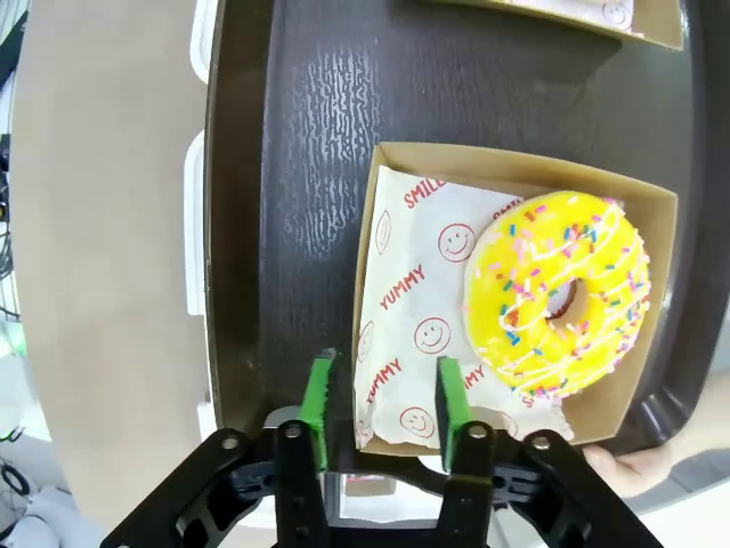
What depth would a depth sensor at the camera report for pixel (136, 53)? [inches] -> 12.8
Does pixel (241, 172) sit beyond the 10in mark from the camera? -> no
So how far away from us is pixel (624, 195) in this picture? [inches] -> 6.5
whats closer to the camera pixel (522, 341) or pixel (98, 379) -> pixel (522, 341)
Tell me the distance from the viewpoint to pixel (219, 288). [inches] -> 6.7
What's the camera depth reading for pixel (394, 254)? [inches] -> 6.4
